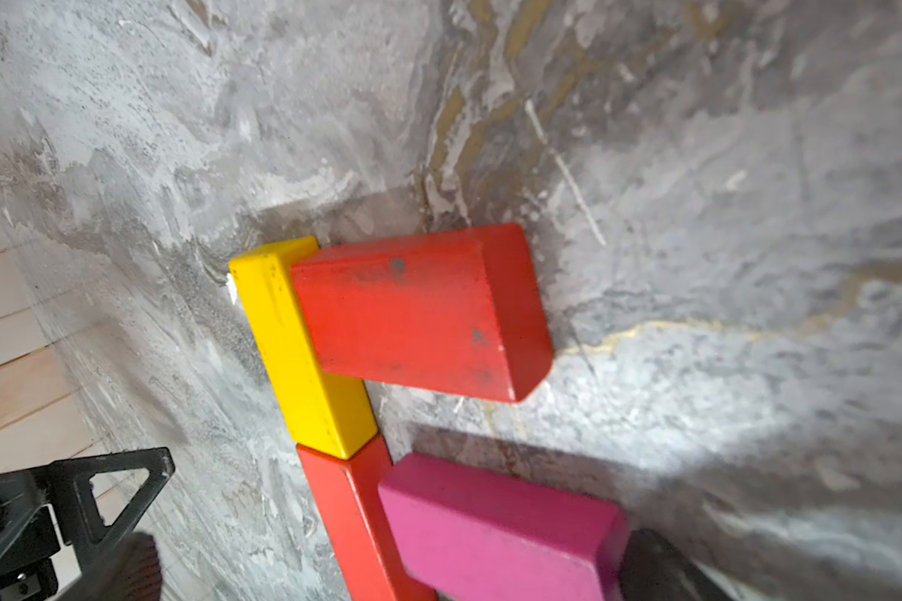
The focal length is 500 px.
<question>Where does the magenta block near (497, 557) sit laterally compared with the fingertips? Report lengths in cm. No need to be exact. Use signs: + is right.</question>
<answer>2</answer>
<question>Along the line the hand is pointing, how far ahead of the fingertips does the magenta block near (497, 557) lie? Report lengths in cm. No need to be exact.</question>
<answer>1</answer>
